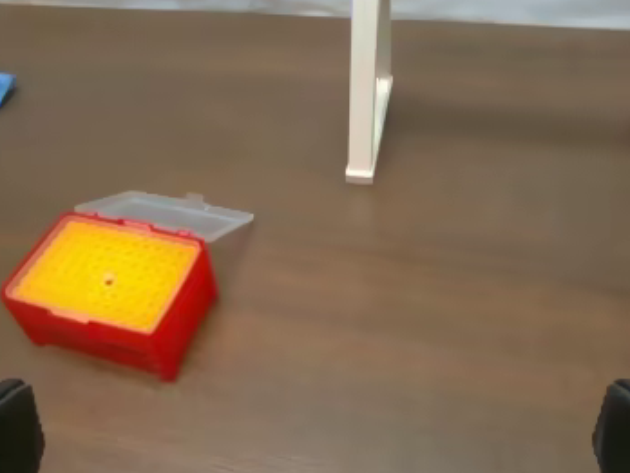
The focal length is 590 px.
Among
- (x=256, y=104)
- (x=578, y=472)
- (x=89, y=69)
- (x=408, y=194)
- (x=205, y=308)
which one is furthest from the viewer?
(x=89, y=69)

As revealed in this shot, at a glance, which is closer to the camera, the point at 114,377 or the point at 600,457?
the point at 600,457

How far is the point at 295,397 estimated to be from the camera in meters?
0.405

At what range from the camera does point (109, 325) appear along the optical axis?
0.383 m

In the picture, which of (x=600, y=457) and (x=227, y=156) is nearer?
(x=600, y=457)

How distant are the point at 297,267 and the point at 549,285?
195 millimetres

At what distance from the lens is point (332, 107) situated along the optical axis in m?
0.623

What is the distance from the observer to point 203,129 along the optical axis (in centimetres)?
61.1

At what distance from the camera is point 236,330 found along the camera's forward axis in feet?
1.455

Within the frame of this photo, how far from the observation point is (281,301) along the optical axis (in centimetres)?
45.9

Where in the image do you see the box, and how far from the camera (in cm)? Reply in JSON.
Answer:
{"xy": [113, 292], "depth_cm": 40.1}

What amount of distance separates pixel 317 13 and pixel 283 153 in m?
0.280

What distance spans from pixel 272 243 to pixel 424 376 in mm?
167

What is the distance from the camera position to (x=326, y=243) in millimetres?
495

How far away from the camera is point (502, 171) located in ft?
1.779

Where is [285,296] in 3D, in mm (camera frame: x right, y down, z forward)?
(-23, 46, 461)

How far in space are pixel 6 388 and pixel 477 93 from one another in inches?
23.77

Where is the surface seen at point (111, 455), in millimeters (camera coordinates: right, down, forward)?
(-130, 139, 385)
